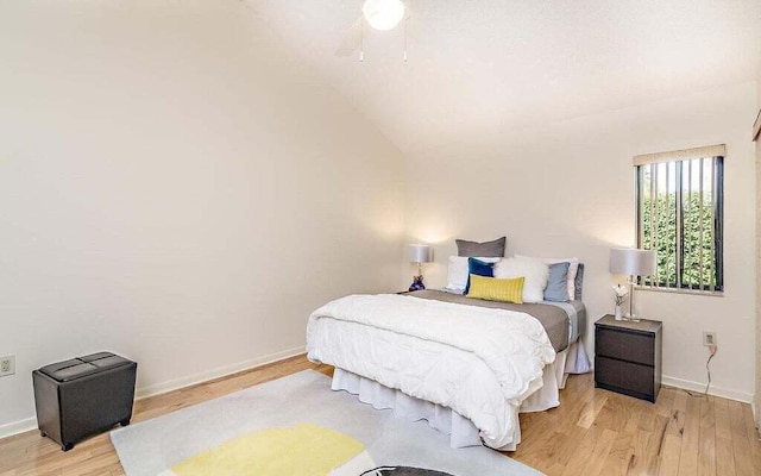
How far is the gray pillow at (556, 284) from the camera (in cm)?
362.5
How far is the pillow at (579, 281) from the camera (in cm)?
376.8
